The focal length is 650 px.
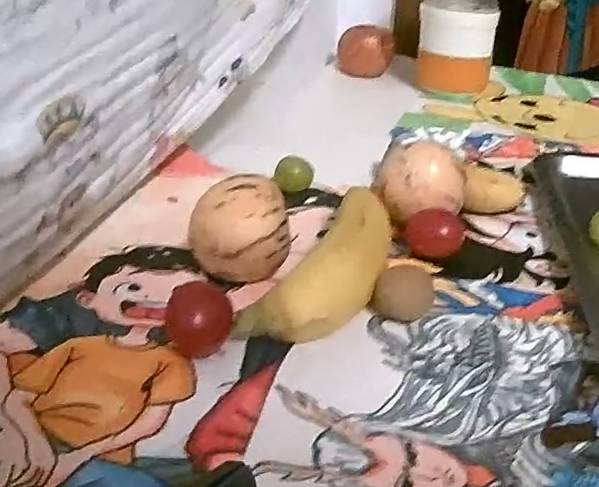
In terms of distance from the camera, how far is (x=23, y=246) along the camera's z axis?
276mm

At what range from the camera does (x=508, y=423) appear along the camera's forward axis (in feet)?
0.774

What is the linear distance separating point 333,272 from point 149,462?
0.386ft

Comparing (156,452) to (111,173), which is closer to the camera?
(156,452)

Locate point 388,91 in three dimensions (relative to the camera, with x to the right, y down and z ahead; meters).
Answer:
(0.090, -0.162, 0.671)

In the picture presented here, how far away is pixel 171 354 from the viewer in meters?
0.278

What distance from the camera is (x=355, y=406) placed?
24.2 cm

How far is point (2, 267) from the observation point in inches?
10.44

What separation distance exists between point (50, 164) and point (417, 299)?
0.182m

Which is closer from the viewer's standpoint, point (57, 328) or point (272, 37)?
point (57, 328)

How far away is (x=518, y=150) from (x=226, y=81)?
239 mm

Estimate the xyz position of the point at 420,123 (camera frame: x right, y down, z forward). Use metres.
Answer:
(0.107, -0.110, 0.572)

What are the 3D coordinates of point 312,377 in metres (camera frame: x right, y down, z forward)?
(0.005, 0.054, 0.256)

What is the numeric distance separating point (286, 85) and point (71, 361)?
0.436 m

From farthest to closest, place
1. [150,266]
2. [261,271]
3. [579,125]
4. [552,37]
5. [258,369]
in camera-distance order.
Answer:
1. [552,37]
2. [579,125]
3. [150,266]
4. [261,271]
5. [258,369]

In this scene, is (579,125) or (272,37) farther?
(579,125)

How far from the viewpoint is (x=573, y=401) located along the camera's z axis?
9.56 inches

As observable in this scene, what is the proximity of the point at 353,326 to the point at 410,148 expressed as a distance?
4.91 inches

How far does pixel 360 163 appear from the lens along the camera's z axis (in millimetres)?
489

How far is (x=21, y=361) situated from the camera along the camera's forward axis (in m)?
0.263

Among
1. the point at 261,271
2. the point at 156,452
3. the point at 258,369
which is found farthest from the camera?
the point at 261,271

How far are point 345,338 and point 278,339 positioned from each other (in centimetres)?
3.0

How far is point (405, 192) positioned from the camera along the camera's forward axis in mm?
360
